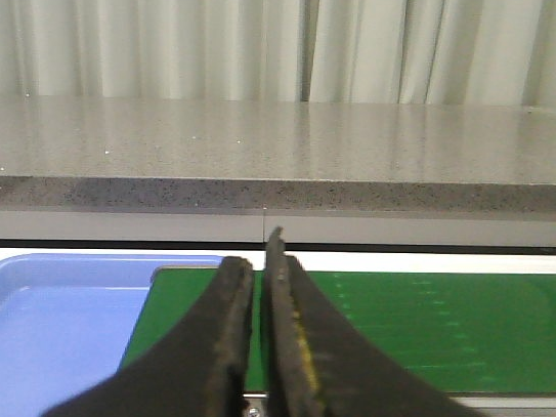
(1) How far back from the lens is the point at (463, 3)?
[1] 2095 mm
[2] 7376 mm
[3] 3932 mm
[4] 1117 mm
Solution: [4]
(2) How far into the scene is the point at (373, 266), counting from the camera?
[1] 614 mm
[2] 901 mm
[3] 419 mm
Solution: [1]
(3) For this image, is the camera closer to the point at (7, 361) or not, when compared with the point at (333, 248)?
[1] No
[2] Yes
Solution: [2]
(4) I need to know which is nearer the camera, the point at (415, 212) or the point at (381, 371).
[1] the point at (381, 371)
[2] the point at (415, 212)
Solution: [1]
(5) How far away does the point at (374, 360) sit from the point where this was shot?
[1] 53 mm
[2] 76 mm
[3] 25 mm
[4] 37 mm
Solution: [2]
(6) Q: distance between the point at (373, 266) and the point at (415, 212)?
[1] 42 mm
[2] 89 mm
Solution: [2]
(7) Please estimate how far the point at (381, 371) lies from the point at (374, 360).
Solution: 3 mm
